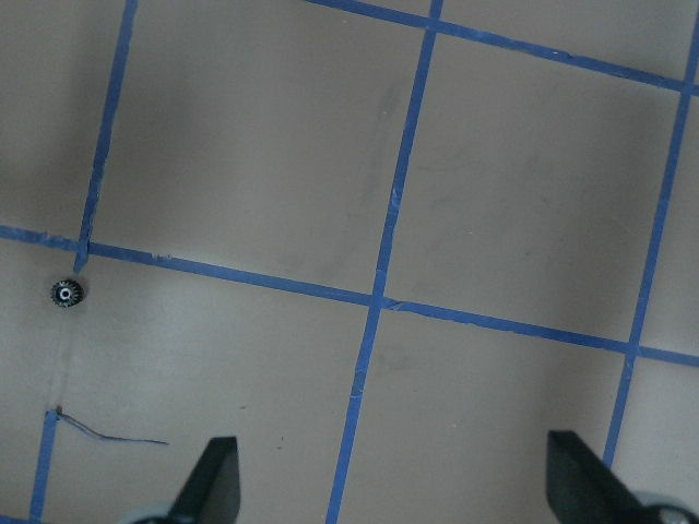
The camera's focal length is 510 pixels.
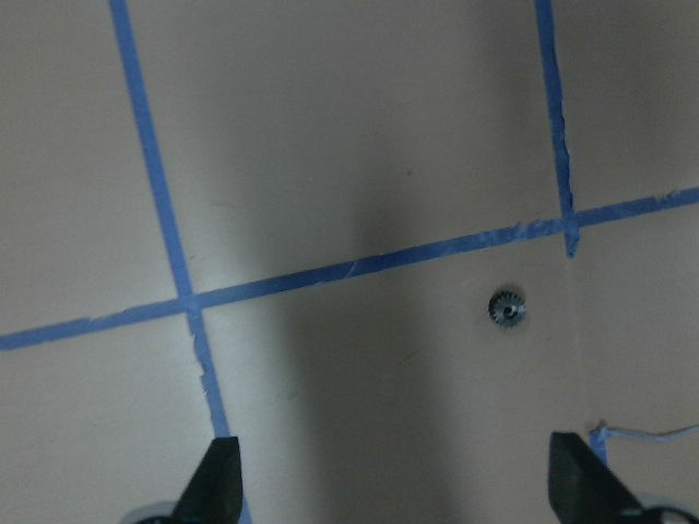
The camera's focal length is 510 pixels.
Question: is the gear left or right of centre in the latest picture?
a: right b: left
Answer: a

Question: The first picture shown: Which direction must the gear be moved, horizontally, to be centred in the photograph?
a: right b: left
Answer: a

